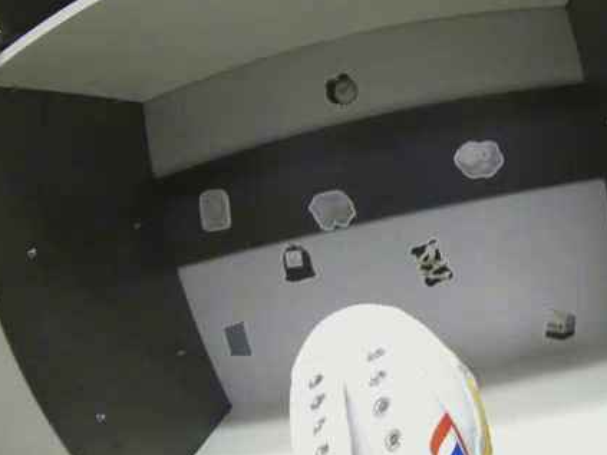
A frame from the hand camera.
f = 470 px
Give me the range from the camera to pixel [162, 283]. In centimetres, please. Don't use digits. fifty-eight centimetres
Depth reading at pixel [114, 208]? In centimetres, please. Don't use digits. fifty-two centimetres
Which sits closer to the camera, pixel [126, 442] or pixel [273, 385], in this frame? pixel [126, 442]
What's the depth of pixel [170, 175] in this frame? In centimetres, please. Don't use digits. sixty-two centimetres
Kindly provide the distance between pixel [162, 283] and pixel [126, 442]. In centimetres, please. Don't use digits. twenty-four centimetres
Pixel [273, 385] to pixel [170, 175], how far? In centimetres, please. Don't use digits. thirty-six centimetres
